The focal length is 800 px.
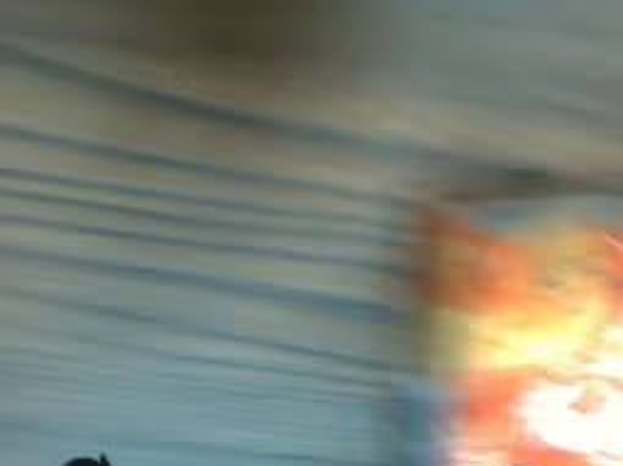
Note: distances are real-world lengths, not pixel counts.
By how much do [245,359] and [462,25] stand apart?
0.244 feet

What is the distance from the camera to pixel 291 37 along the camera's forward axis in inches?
5.36

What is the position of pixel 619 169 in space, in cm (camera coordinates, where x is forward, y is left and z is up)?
(14.5, -5.6, 1.2)

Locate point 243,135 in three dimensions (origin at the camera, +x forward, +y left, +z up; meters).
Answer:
(0.141, 0.012, 0.018)

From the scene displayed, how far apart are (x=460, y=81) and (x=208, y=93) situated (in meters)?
0.044

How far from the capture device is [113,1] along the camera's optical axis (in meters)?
0.134

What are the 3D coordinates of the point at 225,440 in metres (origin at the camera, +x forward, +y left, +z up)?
(0.160, 0.017, -0.042)

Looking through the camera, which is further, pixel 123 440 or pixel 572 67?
pixel 123 440

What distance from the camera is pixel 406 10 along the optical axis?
13.5 cm

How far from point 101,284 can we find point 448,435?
7.2 centimetres

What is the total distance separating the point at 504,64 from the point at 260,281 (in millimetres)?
59

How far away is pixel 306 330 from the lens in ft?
0.503

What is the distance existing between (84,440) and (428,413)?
0.228 feet

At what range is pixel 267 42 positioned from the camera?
0.448 feet

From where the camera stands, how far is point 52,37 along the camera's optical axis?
13.6 cm

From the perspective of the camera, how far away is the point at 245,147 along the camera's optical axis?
0.466 ft

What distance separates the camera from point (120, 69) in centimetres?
13.8

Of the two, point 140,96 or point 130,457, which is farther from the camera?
point 130,457

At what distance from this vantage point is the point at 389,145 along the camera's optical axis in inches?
5.60

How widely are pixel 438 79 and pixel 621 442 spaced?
0.069m
